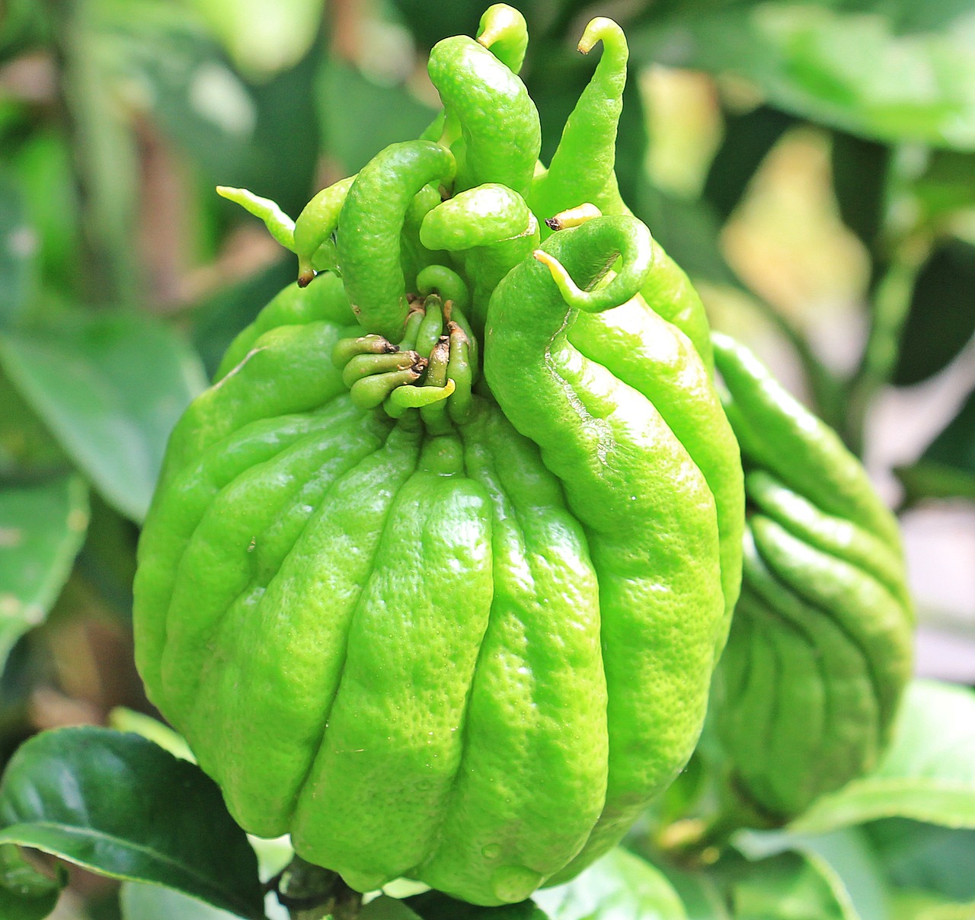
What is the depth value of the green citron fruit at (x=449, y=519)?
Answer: 28.9cm
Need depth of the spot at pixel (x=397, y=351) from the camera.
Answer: 29.1cm
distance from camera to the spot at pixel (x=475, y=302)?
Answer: 29.8cm
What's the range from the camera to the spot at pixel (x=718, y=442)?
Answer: 29.9cm
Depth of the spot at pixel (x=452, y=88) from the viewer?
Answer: 28.3cm
